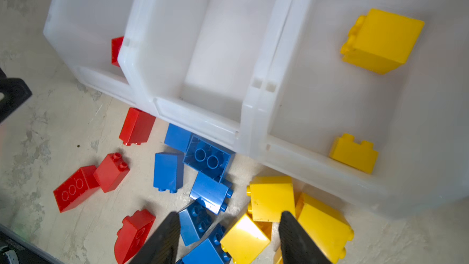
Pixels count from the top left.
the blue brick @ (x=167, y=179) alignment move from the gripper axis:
73 mm left, then 68 mm down.
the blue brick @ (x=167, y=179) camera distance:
217 mm.
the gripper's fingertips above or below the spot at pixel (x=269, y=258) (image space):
Above.
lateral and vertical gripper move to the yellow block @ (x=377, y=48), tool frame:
119 mm right, then 72 mm up.
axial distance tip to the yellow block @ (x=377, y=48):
90 mm.
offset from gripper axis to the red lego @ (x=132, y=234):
111 mm left, then 114 mm down.
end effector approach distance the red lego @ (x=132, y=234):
69 mm.
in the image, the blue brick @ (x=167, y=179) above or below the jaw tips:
Above.
